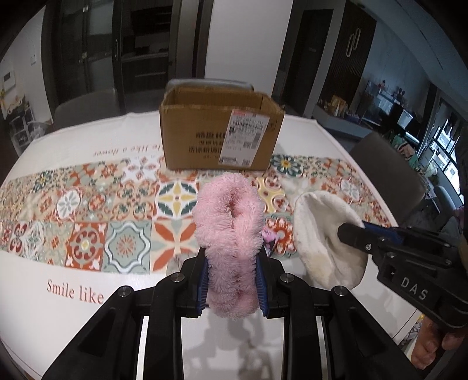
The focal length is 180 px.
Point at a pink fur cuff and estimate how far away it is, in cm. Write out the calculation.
Position in the image: (228, 211)
Edge pixels: (205, 248), (262, 241)
Apparent span = sqrt((262 - 205)^2 + (248 - 241)^2) = 57 px
Physical span ≈ 3.2 cm
Depth = focal length * physical span / apparent span = 180 * 3.2 / 57 = 10.1 cm
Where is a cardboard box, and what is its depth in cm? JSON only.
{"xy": [195, 116], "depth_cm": 28.8}
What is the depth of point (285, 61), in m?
2.611
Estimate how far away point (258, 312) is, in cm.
21.9
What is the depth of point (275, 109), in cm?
33.1
